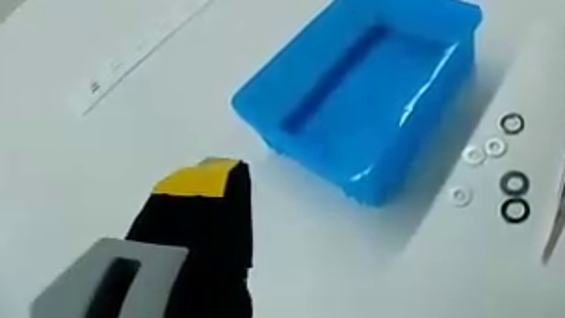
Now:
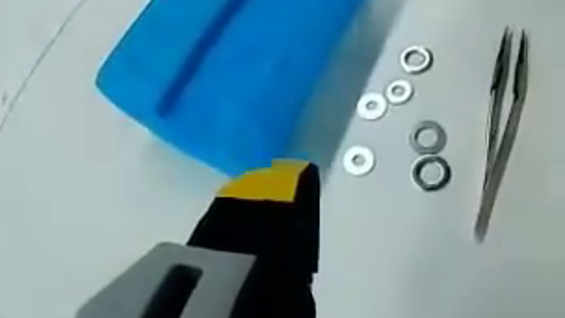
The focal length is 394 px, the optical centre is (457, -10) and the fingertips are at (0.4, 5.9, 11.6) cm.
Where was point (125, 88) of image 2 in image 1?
[259, 111]
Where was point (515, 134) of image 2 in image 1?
out of view
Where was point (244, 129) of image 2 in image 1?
[368, 161]
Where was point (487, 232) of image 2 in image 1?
[551, 258]
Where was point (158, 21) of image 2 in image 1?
[292, 60]
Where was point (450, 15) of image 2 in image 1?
[541, 88]
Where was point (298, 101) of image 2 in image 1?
[415, 145]
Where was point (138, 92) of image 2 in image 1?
[268, 115]
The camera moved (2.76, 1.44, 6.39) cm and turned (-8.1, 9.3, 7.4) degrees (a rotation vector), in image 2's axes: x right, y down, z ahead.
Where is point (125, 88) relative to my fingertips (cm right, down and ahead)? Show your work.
Match in image 1: (259, 111)
Lens distortion: too large to triangulate
Depth ≈ 16.9 cm
Right of the camera ≈ -20.1 cm
Down from the camera ≈ 5.9 cm
Offset = (right, down, depth) − fingertips = (-20.1, 5.9, 16.9) − (0.4, 5.9, 11.6) = (-20.5, 0.0, 5.3) cm
If I closed now, would that point be between the fingertips? no
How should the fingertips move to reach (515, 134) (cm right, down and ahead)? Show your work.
Match in image 1: out of view, so can't triangulate
Depth ≈ 18.8 cm
Right of the camera ≈ 2.9 cm
Down from the camera ≈ 7.3 cm
Offset = (right, down, depth) − fingertips = (2.9, 7.3, 18.8) − (0.4, 5.9, 11.6) = (2.5, 1.4, 7.2) cm
If I closed now, would that point be between the fingertips? no
